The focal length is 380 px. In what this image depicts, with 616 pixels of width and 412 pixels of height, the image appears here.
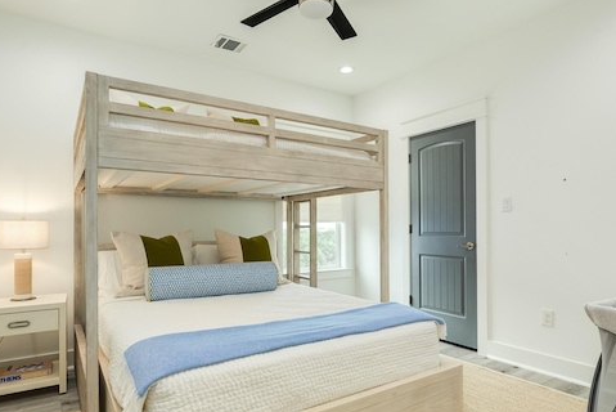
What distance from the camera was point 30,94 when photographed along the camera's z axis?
2892 mm

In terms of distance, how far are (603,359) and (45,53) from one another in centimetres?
396

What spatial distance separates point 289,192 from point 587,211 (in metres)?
2.27

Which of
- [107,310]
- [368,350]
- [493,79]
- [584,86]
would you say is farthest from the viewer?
[493,79]

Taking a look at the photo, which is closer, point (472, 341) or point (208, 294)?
point (208, 294)

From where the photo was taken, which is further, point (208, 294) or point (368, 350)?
point (208, 294)

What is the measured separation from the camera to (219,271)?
2651 mm

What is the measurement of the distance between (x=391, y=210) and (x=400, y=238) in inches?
12.6

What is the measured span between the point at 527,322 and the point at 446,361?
50.1 inches

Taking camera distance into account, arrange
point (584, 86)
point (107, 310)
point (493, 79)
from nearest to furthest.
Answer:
point (107, 310) → point (584, 86) → point (493, 79)

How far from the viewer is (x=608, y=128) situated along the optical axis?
8.23ft

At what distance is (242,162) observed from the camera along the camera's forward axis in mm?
2007

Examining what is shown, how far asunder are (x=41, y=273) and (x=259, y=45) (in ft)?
8.11

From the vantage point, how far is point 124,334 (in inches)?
66.7

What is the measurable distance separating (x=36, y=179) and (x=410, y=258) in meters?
3.24

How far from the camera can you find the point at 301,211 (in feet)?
13.2

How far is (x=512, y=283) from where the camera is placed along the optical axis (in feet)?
9.76

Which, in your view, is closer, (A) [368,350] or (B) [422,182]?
(A) [368,350]

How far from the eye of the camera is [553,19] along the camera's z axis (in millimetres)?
2838

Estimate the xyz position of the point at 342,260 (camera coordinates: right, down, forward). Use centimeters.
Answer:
(41, 65, 448)

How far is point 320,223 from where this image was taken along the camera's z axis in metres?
4.37

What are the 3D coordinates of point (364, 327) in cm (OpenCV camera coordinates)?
(26, 56, 173)

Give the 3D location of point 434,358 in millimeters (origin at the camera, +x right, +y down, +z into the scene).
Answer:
(637, 772, 1894)
